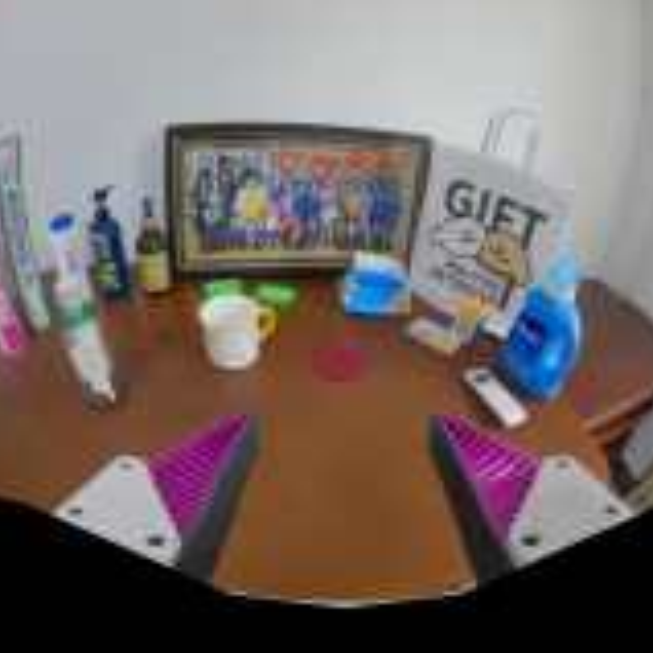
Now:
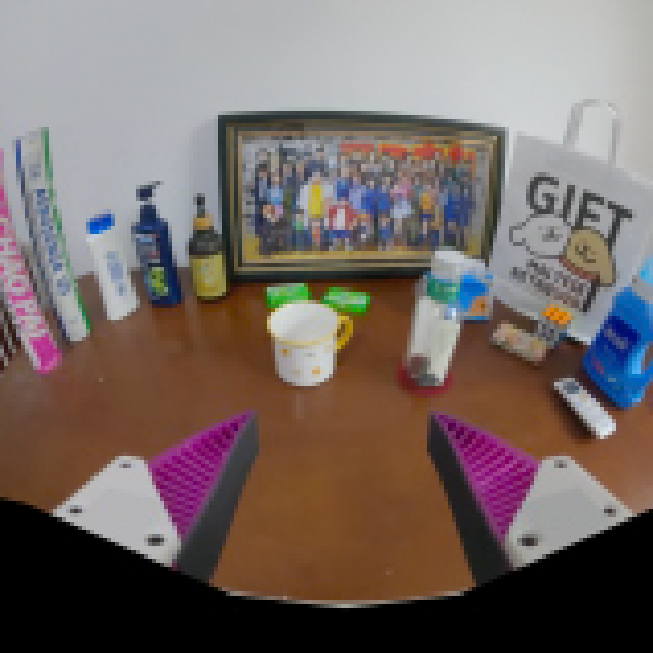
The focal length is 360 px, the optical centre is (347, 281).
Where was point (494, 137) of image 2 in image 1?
[421, 145]
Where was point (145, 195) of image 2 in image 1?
[100, 198]
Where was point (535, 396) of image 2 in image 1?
[448, 385]
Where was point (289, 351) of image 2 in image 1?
[216, 337]
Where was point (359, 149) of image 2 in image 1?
[291, 157]
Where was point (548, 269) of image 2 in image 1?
[465, 268]
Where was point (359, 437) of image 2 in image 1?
[275, 413]
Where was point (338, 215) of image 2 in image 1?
[271, 218]
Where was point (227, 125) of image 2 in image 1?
[174, 135]
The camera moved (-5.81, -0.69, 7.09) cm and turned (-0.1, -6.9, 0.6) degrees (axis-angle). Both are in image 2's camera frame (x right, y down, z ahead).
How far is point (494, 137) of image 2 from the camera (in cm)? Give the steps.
Same point in image 1: (421, 145)
Lens distortion: too large to triangulate
Estimated depth ≈ 69.0 cm
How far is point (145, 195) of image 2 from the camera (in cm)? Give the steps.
Same point in image 1: (100, 198)
Lens distortion: too large to triangulate
Estimated depth ≈ 54.5 cm
